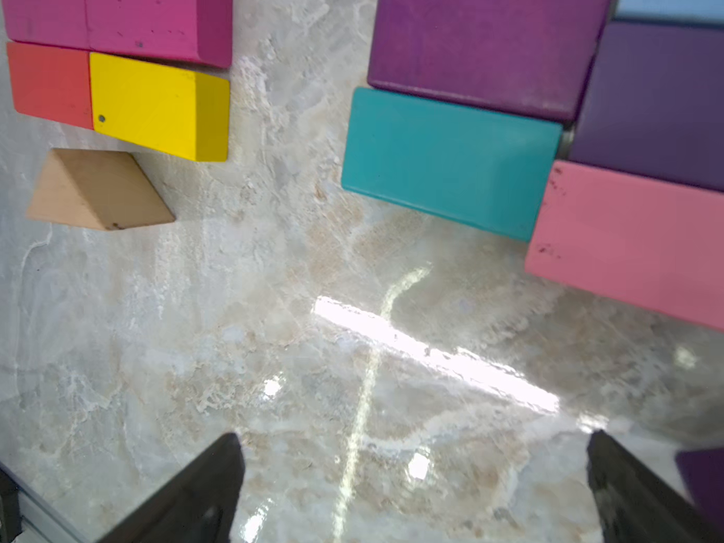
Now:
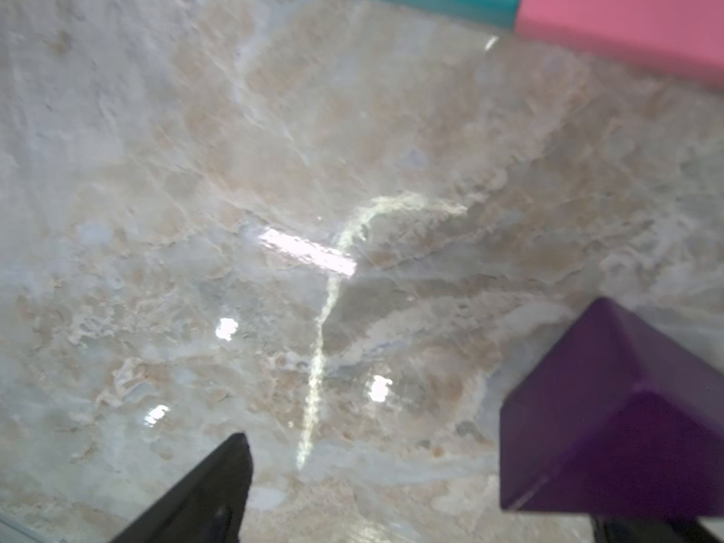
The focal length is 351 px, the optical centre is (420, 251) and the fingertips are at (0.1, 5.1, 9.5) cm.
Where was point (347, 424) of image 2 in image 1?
[404, 500]
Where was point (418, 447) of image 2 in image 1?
[462, 527]
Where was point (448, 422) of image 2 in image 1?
[487, 506]
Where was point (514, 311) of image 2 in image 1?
[537, 420]
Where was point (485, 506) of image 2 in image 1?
out of view
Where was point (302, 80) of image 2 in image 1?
[390, 250]
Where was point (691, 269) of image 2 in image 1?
[669, 400]
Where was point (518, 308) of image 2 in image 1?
[541, 417]
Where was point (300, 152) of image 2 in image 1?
[385, 294]
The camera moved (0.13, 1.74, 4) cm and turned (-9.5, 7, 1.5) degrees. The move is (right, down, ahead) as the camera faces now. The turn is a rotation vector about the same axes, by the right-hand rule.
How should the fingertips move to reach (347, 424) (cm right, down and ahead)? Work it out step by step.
Same point in image 1: (404, 500)
Lens distortion: small
Without the rotation = (404, 500) rotated by (9.5, -7, -1.5) degrees = (369, 424)
Disparity in x = 369 - 347 = 22 px
Pixels from centre = 369 - 420 = -51 px
Depth = (focal length · move right - pixels from centre · move ahead) / disparity = (351 · 0.13 - (-51) · 4) / 22 = (45.63 - (-204)) / 22 = 249.63 / 22 = 11.3 cm
Right of the camera ≈ -2.4 cm
Down from the camera ≈ 5.2 cm
Offset = (right, down, depth) - fingertips = (-2.4, 5.2, 11.3) - (0.1, 5.1, 9.5) = (-2.5, 0.1, 1.8) cm
If I closed now, would that point be between the fingertips? no
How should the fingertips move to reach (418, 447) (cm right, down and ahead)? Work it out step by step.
Same point in image 1: (462, 527)
Lens distortion: small
Without the rotation = (462, 527) rotated by (9.5, -7, -1.5) degrees = (422, 441)
Disparity in y = 441 - 447 = -6 px, too small to triangulate
Estimated depth ≈ 11.5 cm
Right of the camera ≈ -0.1 cm
Down from the camera ≈ 6.0 cm
Offset = (right, down, depth) - fingertips = (-0.1, 6.0, 11.5) - (0.1, 5.1, 9.5) = (-0.2, 0.9, 2.0) cm
If I closed now, would that point be between the fingertips? maybe
